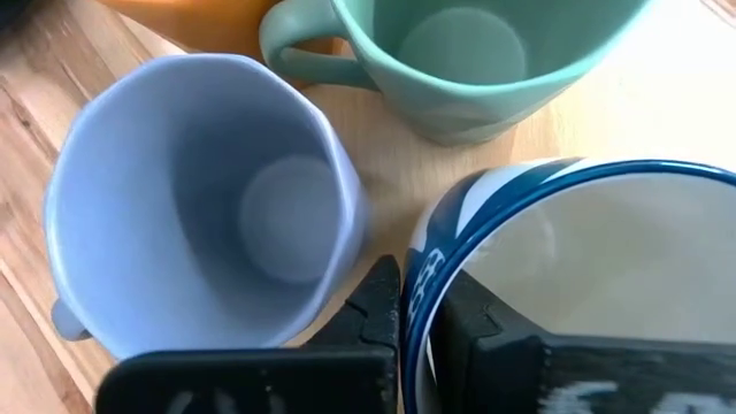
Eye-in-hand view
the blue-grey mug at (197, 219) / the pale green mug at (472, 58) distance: 0.151 meters
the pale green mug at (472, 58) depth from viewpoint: 0.186 meters
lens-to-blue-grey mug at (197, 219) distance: 0.160 meters
